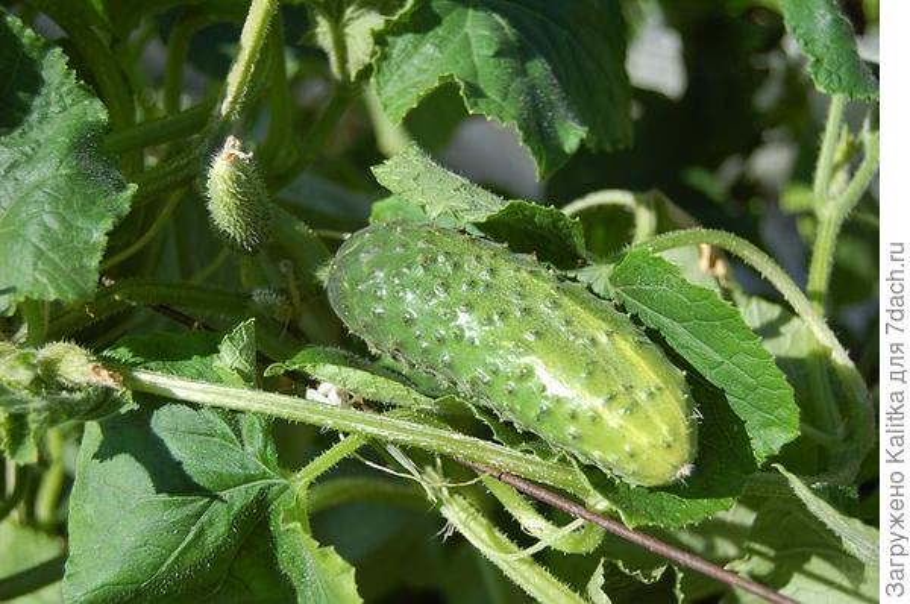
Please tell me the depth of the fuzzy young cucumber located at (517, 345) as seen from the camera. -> roughly 19.1 inches
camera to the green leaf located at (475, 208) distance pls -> roughly 20.4 inches
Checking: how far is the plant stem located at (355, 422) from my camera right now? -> roughly 19.5 inches
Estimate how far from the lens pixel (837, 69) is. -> roughly 21.7 inches
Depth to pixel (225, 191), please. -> roughly 20.4 inches
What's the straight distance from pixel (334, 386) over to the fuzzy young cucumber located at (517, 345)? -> roughly 2.3 inches
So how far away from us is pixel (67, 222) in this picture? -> roughly 19.0 inches
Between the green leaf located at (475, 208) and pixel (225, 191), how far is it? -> roughly 2.5 inches
